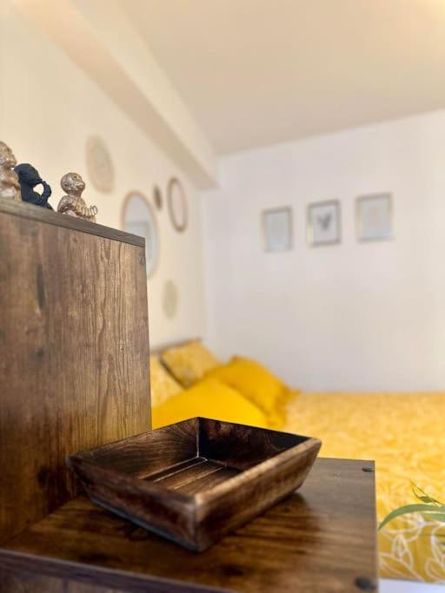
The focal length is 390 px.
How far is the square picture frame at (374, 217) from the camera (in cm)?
302.9
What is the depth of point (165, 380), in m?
1.940
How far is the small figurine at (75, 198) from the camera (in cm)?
80.8
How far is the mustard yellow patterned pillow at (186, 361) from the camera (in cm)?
231.4
